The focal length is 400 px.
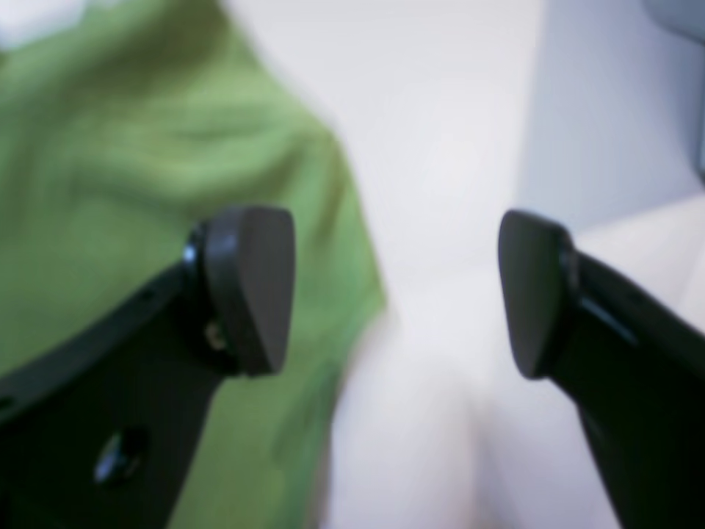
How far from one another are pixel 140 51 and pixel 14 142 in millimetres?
76

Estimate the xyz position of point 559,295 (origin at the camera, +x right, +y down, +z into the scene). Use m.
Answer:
(0.039, 0.006, 0.073)

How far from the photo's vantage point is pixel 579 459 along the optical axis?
0.23m

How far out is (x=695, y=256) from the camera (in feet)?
0.82

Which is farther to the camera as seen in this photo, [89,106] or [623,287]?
[89,106]

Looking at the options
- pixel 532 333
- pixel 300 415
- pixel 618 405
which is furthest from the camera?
pixel 300 415

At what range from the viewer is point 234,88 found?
228 mm

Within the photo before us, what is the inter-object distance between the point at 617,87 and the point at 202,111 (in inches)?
10.56

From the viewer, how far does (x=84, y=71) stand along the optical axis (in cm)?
22.0

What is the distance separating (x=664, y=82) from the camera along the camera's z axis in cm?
26.6

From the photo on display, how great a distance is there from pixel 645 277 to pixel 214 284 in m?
0.27

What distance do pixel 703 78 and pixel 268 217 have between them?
35.7cm

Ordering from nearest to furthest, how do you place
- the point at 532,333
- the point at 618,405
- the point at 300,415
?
the point at 618,405, the point at 532,333, the point at 300,415

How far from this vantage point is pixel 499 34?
25.3cm

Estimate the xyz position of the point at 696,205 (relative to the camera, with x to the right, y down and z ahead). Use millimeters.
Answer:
(240, -41, 255)

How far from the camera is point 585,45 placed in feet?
0.85

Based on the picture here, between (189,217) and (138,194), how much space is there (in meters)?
0.03

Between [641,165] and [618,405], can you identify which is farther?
[641,165]

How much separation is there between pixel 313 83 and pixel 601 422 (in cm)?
22.2

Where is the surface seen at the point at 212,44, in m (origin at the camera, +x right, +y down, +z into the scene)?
(-0.076, -0.121, 0.230)

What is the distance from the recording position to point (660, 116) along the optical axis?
26.1cm

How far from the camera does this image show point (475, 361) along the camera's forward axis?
0.741 feet

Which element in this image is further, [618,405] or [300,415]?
[300,415]
